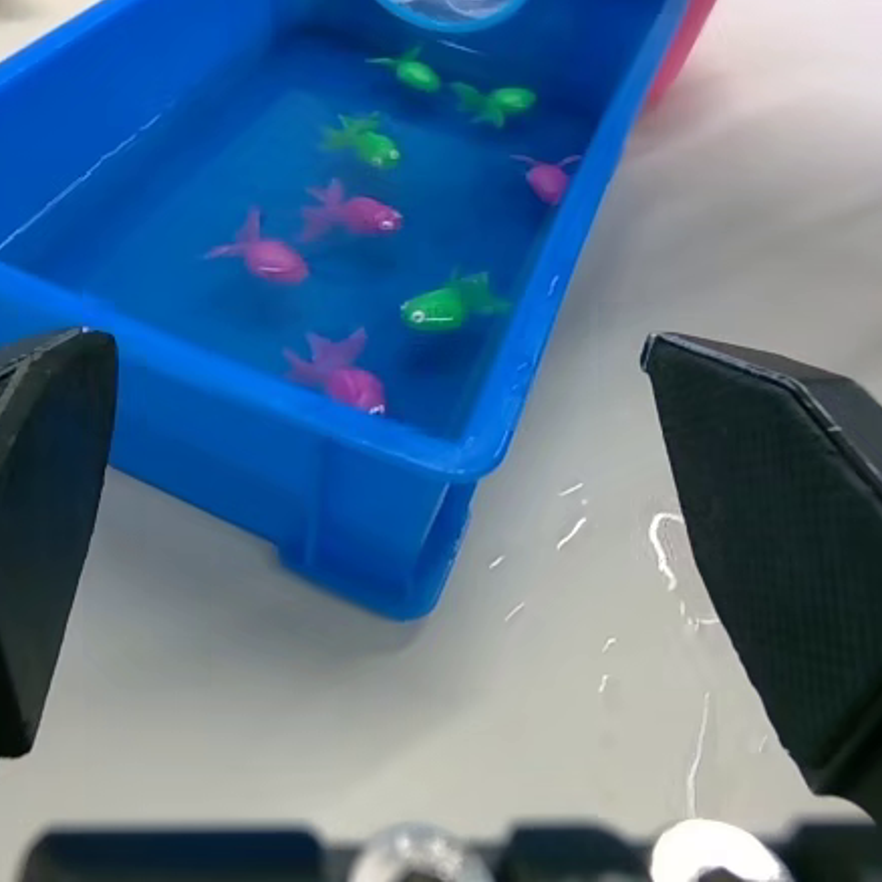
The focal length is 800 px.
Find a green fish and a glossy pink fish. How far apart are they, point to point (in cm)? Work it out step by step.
Green fish: pixel (442, 309), depth ~ 26.9 cm
Glossy pink fish: pixel (361, 216), depth ~ 31.2 cm
Difference across the image ~ 4.9 cm
Depth difference = 31.2 - 26.9 = 4.3 cm
Distance = sqrt(difference across the image**2 + depth difference**2) = sqrt(4.9**2 + 4.3**2) = 6.5 cm
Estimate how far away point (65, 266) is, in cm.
28.6
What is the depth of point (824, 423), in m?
0.068
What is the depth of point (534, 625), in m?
0.225
